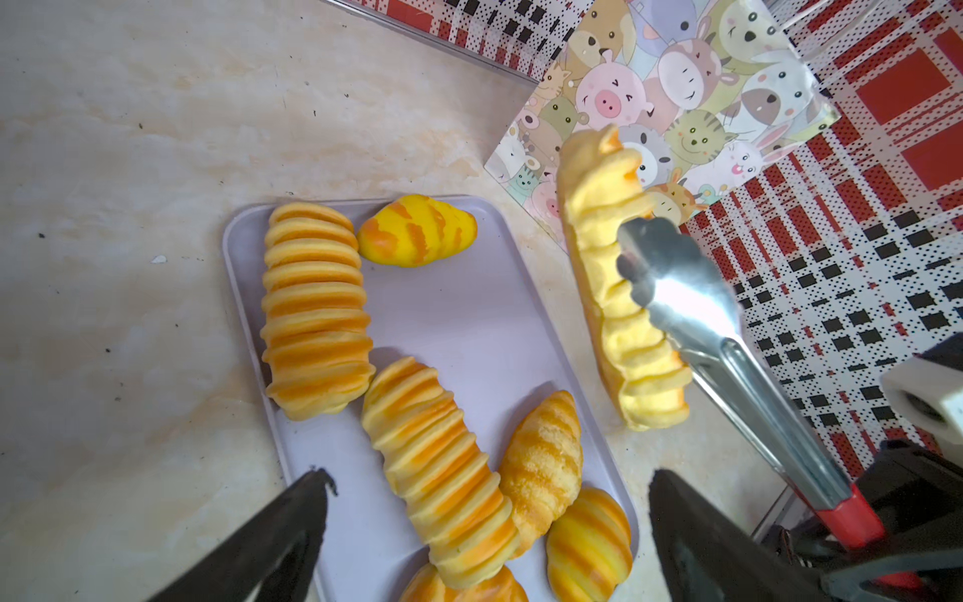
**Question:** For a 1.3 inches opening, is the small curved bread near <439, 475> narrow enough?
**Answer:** No

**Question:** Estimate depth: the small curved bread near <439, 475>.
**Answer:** 219 millimeters

